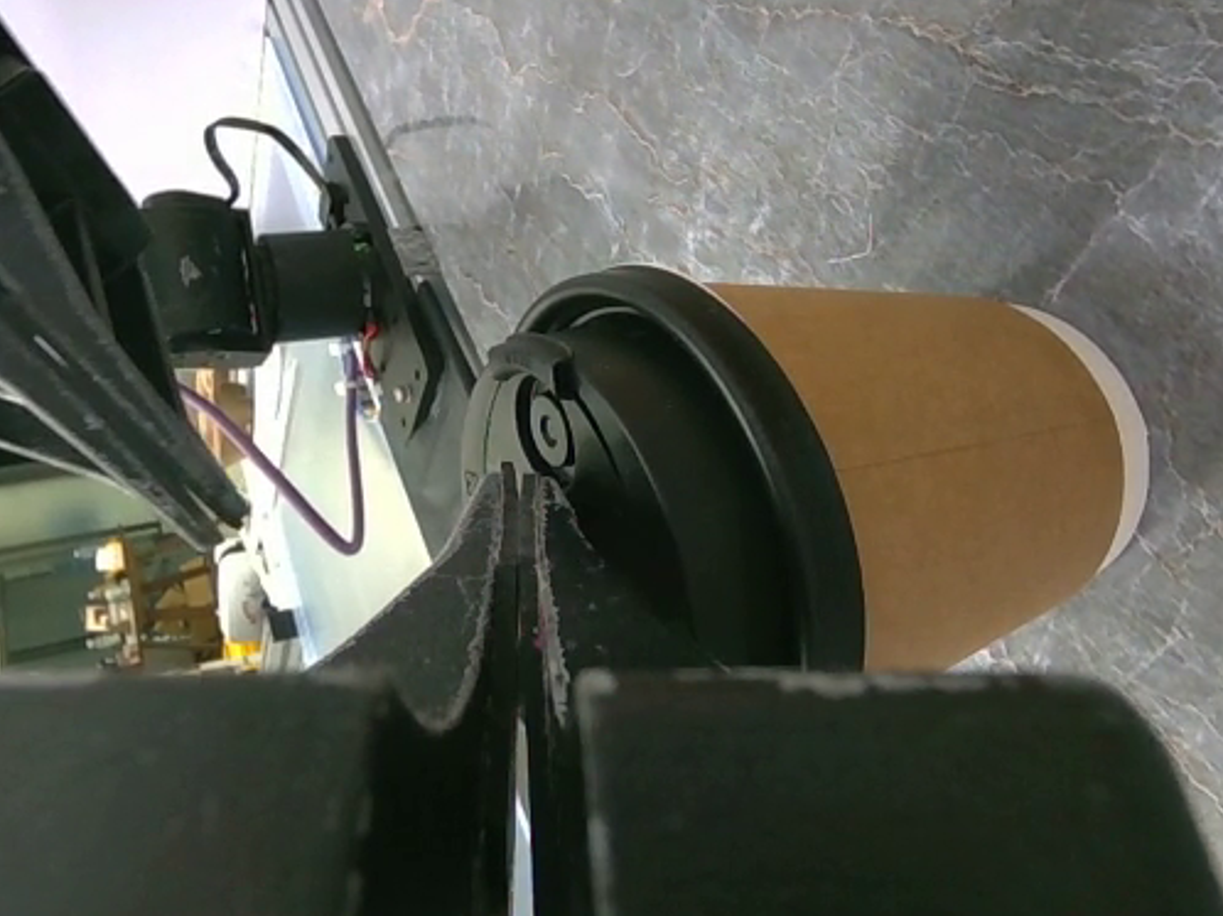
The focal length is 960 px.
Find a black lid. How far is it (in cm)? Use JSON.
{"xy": [634, 391], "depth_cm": 13.3}
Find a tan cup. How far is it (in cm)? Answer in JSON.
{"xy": [986, 433], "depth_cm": 14.9}
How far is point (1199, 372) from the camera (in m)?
0.167
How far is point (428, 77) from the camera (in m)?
0.470
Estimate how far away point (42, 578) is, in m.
5.080
